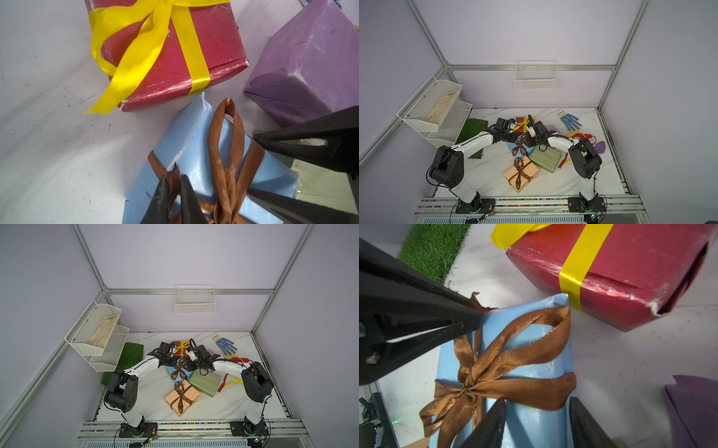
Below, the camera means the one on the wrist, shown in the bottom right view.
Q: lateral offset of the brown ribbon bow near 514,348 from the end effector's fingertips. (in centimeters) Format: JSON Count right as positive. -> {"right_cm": -1.7}
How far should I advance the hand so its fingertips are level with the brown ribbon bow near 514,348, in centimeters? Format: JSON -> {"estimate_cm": 1.6}
